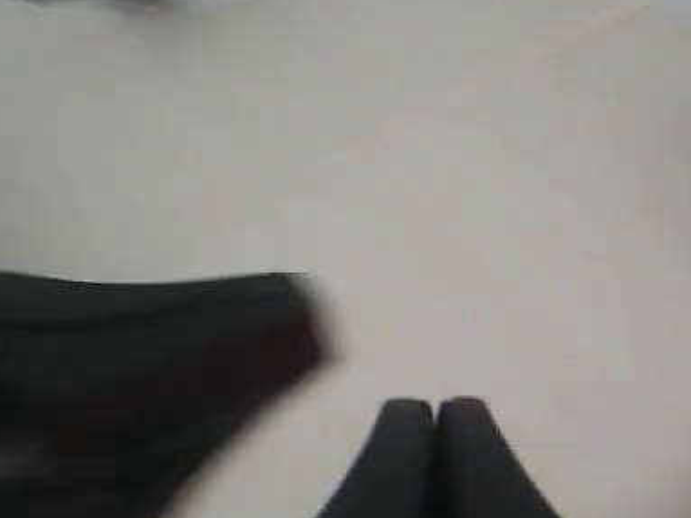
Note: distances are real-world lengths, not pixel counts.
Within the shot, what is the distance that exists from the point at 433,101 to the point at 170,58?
0.237 metres

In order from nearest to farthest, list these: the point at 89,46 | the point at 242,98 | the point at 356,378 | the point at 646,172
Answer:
1. the point at 356,378
2. the point at 646,172
3. the point at 242,98
4. the point at 89,46

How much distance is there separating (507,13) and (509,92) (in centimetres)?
11.8

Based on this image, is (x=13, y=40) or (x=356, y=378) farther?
(x=13, y=40)

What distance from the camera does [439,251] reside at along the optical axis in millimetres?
537

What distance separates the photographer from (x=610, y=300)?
48.8 cm

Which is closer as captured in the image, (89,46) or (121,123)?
(121,123)

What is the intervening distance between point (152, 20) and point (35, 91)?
0.403 feet

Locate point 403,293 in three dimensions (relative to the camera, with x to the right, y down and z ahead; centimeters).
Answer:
(3.4, 2.0, 51.8)

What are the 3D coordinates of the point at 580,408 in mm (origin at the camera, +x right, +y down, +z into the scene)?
(117, 75, 440)

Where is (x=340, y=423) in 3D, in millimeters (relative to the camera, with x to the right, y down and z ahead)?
(-2, 84, 462)

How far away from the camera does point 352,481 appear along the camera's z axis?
0.094 meters

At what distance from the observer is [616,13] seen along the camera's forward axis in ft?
2.304

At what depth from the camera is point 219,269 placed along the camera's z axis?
0.560 meters

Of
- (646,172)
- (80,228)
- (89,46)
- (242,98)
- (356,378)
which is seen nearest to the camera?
(356,378)

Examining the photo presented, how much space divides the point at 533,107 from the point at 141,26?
0.367 meters

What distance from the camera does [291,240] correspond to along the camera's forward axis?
22.35 inches

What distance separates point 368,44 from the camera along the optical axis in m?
0.723

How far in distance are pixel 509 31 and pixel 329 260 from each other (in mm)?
283

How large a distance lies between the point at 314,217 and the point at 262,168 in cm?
7.0

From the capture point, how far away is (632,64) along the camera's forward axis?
2.134 ft

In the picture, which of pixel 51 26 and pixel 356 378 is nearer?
pixel 356 378

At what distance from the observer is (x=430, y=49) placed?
703mm
